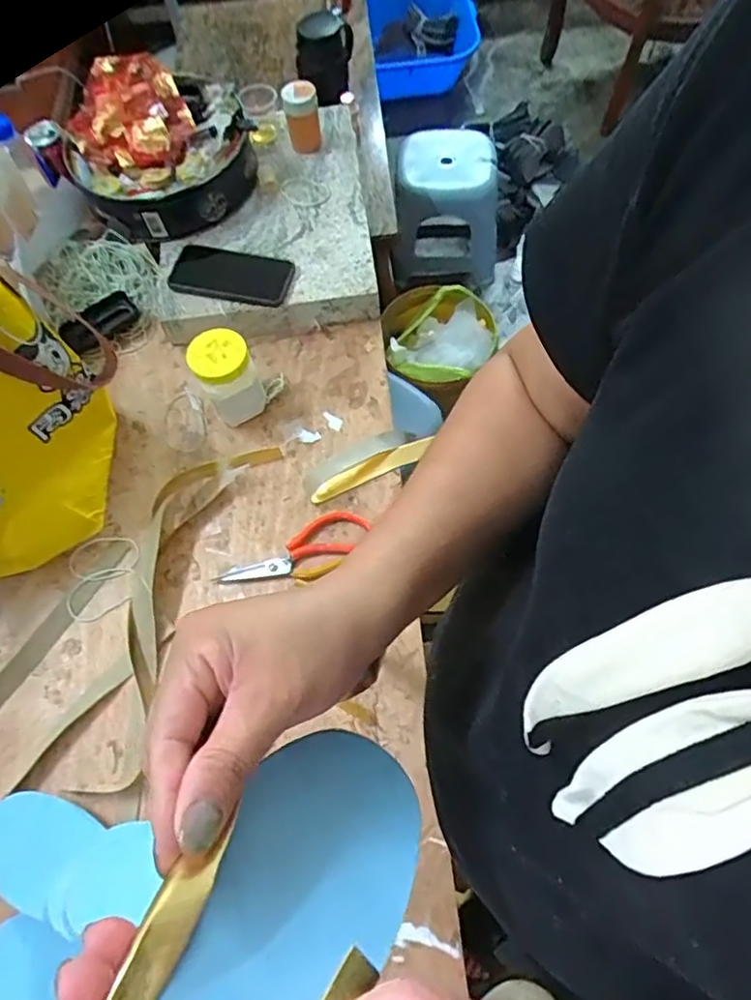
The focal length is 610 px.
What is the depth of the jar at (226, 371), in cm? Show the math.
Endpoints: (204, 331), (249, 421)
Actual size ≈ 12.6 cm
Size in the image = √((249 − 204)² + (421 − 331)²) = 101 px
Distance = focal length × actual size / size in the image = 610 × 12.6 / 101 = 76.1 cm
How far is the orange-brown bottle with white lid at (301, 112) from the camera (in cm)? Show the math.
Endpoints: (295, 80), (309, 154)
Actual size ≈ 11.2 cm
Size in the image = √((309 − 295)² + (154 − 80)²) = 75 px
Distance = focal length × actual size / size in the image = 610 × 11.2 / 75 = 91.1 cm
